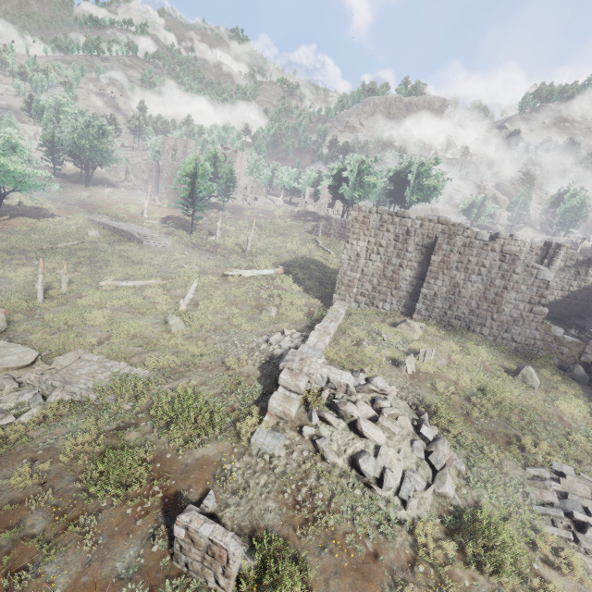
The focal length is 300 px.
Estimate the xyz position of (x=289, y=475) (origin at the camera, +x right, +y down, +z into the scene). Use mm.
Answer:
(-154, 4597, 7562)

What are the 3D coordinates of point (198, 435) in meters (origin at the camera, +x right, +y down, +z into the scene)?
(-2.80, 3.99, 8.48)

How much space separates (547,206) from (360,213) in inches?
3408

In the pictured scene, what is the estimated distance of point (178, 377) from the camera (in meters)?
10.9

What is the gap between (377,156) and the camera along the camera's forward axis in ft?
140

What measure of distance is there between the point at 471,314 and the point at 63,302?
23258 mm

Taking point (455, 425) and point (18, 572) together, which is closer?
point (18, 572)

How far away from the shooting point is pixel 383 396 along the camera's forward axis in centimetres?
1023

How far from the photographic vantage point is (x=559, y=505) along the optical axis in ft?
27.7

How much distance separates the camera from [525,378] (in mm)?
13805

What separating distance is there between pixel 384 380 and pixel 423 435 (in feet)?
7.06

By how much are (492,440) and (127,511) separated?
11218mm

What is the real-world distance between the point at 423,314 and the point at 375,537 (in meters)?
13.3

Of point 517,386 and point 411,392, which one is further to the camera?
point 517,386

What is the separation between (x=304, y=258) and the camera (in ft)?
95.7

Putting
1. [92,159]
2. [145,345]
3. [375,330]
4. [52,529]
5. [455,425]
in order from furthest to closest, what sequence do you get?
[92,159] → [375,330] → [145,345] → [455,425] → [52,529]

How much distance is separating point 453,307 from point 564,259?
511 inches

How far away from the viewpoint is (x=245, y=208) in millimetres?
55312

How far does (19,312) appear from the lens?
14.7 metres

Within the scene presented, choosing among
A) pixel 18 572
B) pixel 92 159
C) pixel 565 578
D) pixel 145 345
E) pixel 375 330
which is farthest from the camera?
pixel 92 159

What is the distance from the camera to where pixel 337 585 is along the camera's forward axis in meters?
5.91

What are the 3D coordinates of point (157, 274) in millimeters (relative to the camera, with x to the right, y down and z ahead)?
(-10300, -1619, 22047)
